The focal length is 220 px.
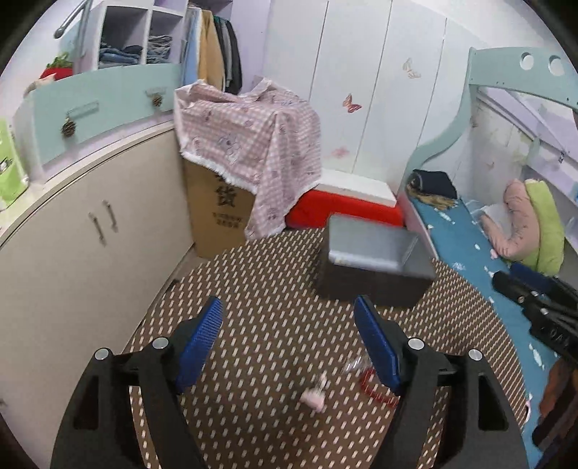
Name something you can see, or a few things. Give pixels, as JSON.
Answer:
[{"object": "red beaded bracelet", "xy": [375, 389]}]

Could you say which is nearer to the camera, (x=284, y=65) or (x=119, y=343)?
(x=119, y=343)

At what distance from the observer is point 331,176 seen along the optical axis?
1440 millimetres

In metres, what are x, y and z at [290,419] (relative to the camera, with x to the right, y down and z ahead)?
(0.001, 0.166, 0.160)

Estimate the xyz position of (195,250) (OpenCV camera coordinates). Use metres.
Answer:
(-0.566, 0.052, 1.264)

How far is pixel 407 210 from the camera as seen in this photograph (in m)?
1.336

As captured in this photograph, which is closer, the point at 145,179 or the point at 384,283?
the point at 384,283

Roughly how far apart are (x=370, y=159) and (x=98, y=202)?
1.586 metres

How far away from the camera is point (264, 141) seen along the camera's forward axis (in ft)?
2.472

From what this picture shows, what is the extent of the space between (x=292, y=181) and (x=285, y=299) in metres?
0.865

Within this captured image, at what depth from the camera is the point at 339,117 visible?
131.7cm

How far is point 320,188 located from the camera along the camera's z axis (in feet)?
4.381

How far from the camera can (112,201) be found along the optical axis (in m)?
0.560

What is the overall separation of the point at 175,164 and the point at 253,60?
2.955 ft

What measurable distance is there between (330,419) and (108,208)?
2.590 feet

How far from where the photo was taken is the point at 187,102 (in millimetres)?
759

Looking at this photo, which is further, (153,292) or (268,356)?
(153,292)

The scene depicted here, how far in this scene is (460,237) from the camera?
3.298 ft
